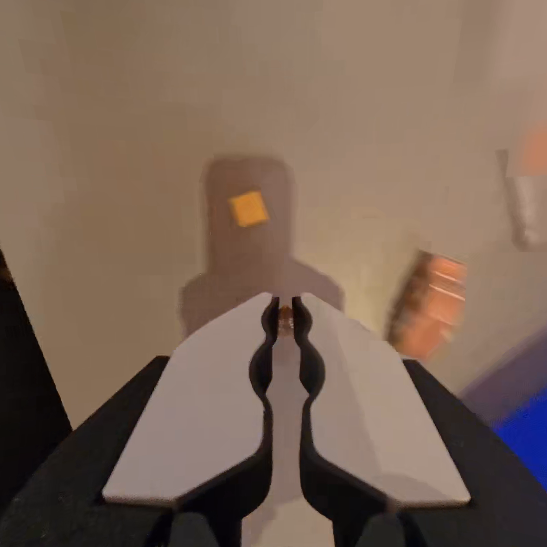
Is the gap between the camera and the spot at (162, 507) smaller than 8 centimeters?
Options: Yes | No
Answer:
Yes
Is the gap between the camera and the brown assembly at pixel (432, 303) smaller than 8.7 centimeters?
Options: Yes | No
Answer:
No
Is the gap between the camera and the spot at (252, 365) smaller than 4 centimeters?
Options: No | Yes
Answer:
No
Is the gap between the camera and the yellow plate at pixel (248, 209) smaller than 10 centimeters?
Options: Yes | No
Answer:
No
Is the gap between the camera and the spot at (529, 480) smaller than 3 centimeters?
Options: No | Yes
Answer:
No
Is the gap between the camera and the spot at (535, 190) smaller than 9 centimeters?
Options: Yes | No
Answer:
No
